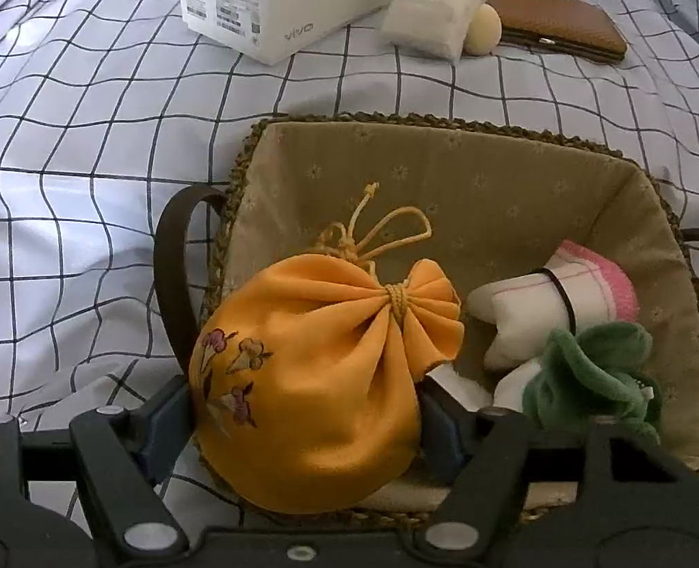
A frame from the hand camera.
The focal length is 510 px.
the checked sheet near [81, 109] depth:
27.7 cm
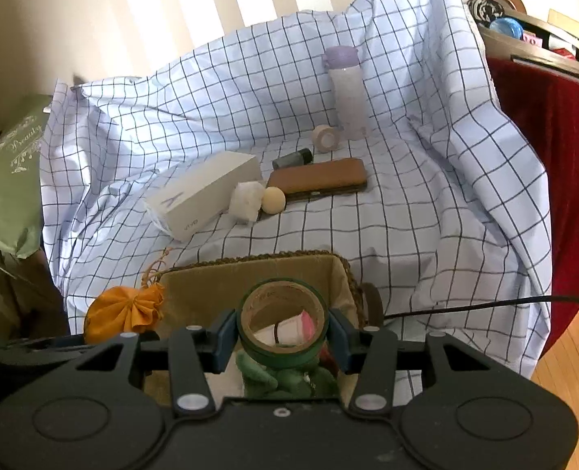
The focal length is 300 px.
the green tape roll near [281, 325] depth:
28.4 cm
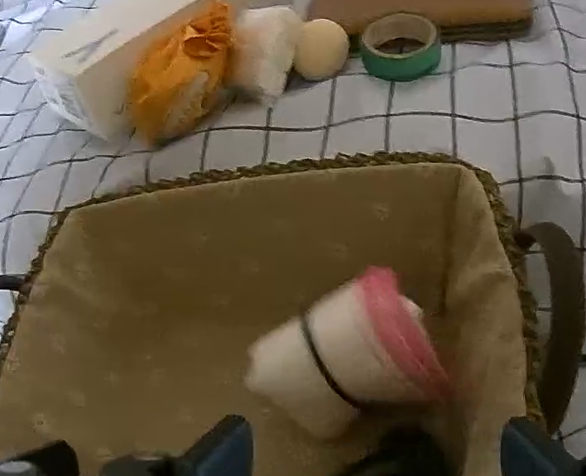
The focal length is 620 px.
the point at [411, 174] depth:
27.9 cm
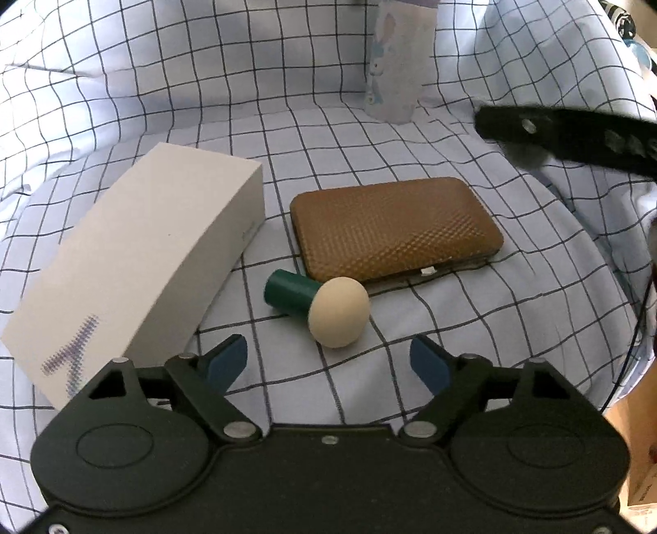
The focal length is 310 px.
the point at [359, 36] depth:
28.7 cm
